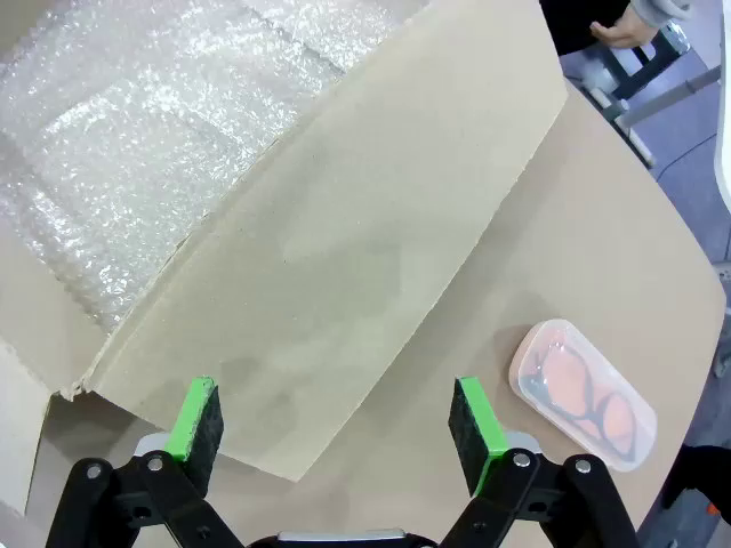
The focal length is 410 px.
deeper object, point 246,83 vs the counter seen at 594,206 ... counter seen at 594,206
